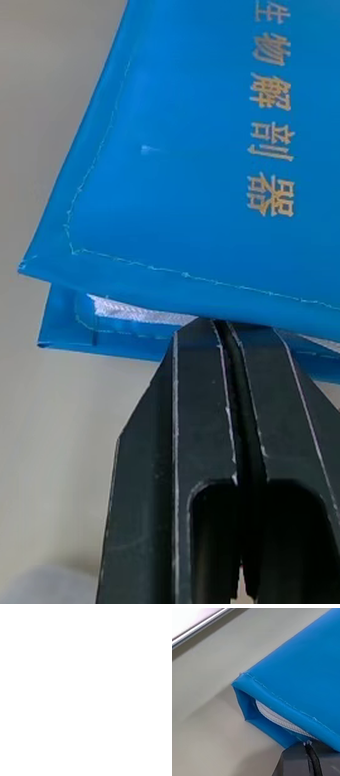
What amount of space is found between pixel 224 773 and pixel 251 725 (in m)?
0.03

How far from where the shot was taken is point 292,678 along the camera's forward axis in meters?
0.10

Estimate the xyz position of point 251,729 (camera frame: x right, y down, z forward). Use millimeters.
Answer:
(-2, 16, 119)

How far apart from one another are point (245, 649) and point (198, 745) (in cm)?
6.4

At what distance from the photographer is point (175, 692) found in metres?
0.13

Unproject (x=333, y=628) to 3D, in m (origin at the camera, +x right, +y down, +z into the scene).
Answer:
(0.034, -0.028, 0.120)

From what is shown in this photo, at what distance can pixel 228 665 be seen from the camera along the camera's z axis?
0.14 meters

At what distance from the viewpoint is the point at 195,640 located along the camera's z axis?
15.9cm

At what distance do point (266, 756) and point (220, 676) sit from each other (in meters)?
0.05

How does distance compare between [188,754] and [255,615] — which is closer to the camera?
[188,754]

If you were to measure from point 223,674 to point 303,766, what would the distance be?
0.257 ft

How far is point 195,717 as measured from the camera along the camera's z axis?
123mm

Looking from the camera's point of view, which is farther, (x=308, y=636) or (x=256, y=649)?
(x=256, y=649)

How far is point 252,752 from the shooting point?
11.1 cm

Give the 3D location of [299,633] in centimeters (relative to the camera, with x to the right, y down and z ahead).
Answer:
(1.9, -2.5, 12.1)

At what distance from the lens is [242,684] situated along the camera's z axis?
10.2 cm

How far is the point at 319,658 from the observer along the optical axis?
108 mm

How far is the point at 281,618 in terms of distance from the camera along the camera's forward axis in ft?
0.57

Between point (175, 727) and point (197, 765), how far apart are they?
0.02 m
